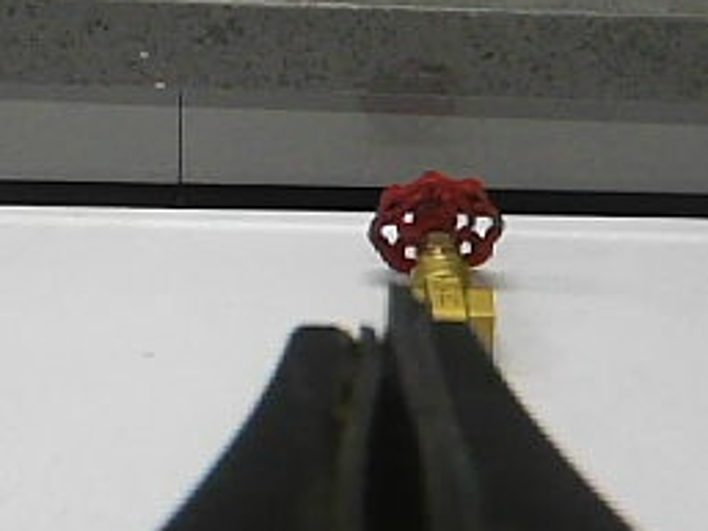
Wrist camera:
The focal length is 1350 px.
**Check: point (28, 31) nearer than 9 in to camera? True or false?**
false

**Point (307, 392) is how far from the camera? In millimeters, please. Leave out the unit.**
109

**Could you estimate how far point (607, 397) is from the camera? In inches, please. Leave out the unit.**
18.8

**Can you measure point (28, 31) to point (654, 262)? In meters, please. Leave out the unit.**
0.275

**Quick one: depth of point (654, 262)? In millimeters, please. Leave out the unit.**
563

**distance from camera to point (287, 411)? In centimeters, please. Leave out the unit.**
10.6

